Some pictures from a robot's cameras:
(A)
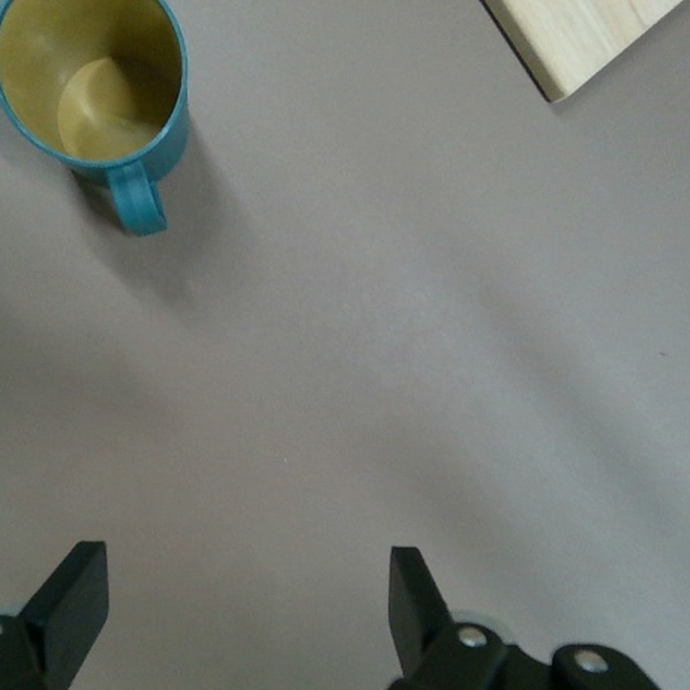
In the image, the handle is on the left.
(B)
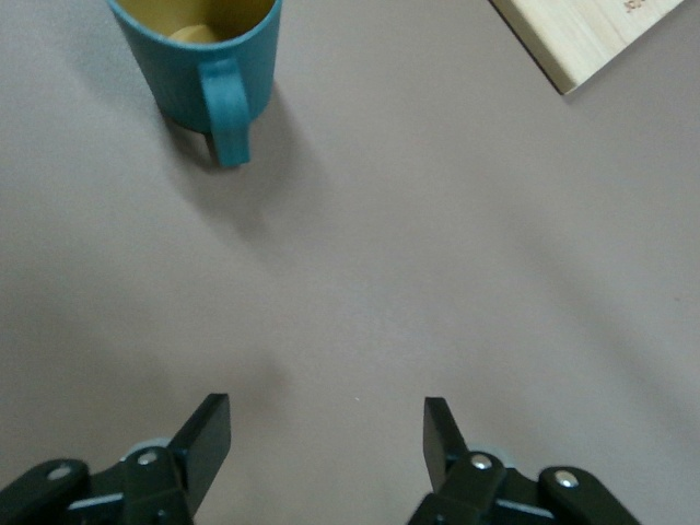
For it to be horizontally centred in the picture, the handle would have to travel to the right.
